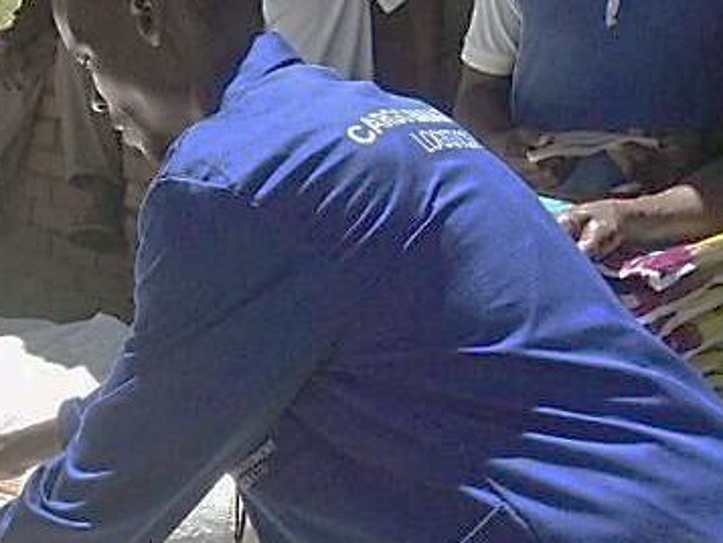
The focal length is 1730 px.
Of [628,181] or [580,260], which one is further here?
[628,181]

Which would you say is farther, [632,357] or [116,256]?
[116,256]

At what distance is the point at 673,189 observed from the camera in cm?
233

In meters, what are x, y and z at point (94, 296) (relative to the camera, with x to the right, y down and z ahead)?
(-0.81, 0.08, 5.20)

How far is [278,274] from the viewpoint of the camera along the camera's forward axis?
1369 mm

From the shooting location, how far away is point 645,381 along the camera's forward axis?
1437 millimetres

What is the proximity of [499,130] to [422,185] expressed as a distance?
4.54 feet

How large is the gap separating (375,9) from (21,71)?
172 centimetres

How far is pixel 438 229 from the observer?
1403 mm

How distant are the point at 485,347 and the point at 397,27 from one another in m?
2.38

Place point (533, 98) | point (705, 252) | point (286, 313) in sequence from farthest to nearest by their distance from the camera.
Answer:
point (533, 98) > point (705, 252) > point (286, 313)

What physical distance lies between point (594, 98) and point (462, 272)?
1.32 meters

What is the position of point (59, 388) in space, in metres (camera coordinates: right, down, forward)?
(-0.51, 0.20, 2.90)

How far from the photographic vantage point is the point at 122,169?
4.79 meters

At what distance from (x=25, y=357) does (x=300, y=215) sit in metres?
1.76

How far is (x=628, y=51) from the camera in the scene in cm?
264

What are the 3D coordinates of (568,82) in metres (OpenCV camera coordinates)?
(0.31, -0.29, 2.68)

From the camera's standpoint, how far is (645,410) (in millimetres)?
1428

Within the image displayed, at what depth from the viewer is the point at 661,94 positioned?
8.63 feet

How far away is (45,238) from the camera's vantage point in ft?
17.5

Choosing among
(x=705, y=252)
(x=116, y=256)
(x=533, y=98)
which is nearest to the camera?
(x=705, y=252)

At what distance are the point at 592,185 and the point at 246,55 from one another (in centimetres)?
116

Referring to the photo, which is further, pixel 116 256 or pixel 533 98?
pixel 116 256
